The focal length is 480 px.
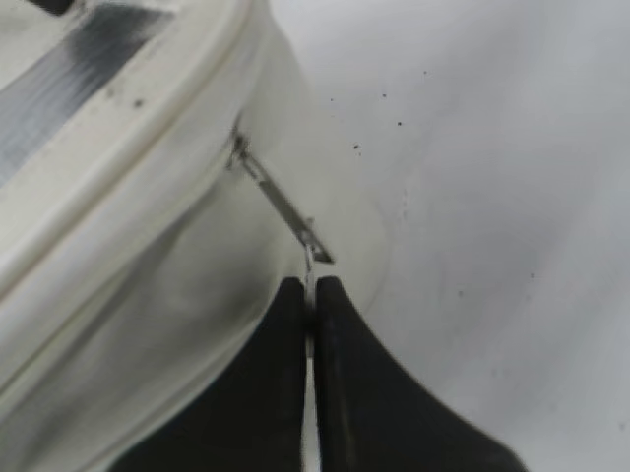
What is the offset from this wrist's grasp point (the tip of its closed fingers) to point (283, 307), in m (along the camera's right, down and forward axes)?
(-0.006, -0.007, -0.020)

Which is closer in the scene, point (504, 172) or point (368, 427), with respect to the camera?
point (368, 427)

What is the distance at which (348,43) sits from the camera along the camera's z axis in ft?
0.874

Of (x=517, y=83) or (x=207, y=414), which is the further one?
(x=517, y=83)

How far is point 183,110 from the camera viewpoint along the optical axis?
83 millimetres

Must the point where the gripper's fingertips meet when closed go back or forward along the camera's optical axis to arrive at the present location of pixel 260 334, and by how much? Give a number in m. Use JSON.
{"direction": "back", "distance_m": 0.031}

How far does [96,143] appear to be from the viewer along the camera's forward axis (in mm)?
81

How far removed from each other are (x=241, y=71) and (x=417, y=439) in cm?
6.8

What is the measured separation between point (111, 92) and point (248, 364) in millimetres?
53

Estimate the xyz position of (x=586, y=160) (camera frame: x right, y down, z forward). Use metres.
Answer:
(0.114, -0.024, 0.206)

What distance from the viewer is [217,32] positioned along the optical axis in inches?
3.39

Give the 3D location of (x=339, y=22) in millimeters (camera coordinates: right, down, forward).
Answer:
(12, -111, 273)

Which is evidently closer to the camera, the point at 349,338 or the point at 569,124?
the point at 349,338

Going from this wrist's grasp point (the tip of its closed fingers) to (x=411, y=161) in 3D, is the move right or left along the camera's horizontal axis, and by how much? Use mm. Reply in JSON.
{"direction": "right", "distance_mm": 46}

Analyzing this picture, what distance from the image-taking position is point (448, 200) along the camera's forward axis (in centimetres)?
21.8

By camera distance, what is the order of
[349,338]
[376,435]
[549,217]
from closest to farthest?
[376,435] < [349,338] < [549,217]

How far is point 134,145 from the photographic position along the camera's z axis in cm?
8.0

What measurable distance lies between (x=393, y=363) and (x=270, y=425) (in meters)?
0.026

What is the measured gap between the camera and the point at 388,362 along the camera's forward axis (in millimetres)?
82

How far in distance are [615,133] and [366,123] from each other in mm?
109

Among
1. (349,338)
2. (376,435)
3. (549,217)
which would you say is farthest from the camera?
(549,217)

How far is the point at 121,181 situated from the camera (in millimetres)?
79

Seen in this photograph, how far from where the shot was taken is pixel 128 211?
0.260ft

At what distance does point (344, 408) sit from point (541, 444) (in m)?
0.141

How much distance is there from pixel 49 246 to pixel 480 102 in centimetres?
20.4

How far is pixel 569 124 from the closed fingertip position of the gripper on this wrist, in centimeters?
16.0

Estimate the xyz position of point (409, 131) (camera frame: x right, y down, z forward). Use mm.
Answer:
(45, -43, 237)
